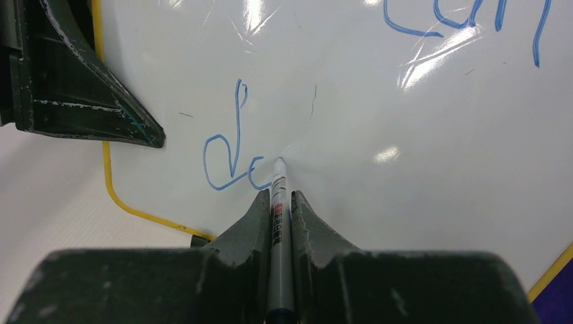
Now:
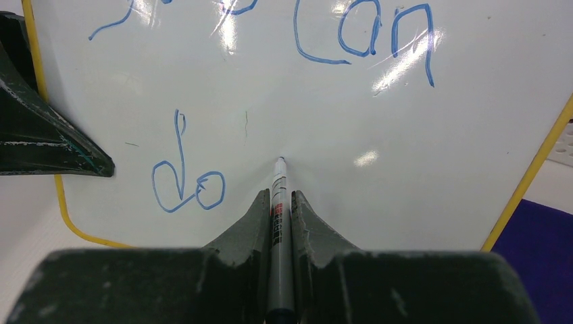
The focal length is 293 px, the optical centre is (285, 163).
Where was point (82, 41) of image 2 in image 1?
[146, 1]
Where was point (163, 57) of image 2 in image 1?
[231, 21]
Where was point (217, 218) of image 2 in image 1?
hidden
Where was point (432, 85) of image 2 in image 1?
[537, 65]
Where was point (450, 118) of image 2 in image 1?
[551, 104]
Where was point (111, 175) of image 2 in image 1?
[161, 146]
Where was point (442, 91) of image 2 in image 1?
[549, 72]
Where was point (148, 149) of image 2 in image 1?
[203, 121]
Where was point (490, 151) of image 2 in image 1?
out of view
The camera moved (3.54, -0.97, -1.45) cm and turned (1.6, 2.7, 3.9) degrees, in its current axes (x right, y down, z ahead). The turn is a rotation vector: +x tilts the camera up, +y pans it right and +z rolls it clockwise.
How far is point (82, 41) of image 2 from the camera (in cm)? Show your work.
Same point in image 1: (146, 1)
Lens distortion: small
Without the rotation = (146, 1) rotated by (-1.6, -2.7, -3.9) degrees = (120, 18)
Parallax in x = 120 - 82 = 38 px
Pixels from centre = 120 - 285 = -165 px
Depth = (focal length · move right - pixels from centre · move ahead) / parallax = (293 · 3.54 - (-165) · (-1.45)) / 38 = (1037.22 - 239.25) / 38 = 797.97 / 38 = 21.0 cm
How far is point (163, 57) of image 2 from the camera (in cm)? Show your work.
Same point in image 1: (231, 21)
Lens distortion: small
Without the rotation = (231, 21) rotated by (-1.6, -2.7, -3.9) degrees = (208, 34)
Parallax in x = 208 - 163 = 45 px
Pixels from centre = 208 - 285 = -77 px
Depth = (focal length · move right - pixels from centre · move ahead) / parallax = (293 · 3.54 - (-77) · (-1.45)) / 45 = (1037.22 - 111.65) / 45 = 925.57 / 45 = 20.6 cm
